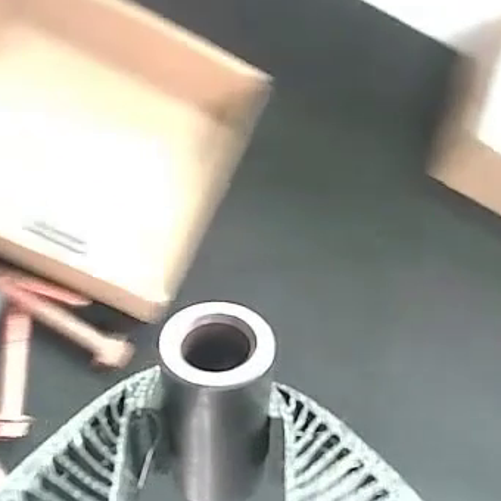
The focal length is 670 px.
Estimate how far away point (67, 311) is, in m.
0.359
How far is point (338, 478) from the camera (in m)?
0.103
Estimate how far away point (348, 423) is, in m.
0.383
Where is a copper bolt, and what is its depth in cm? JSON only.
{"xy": [111, 351], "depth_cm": 35.0}
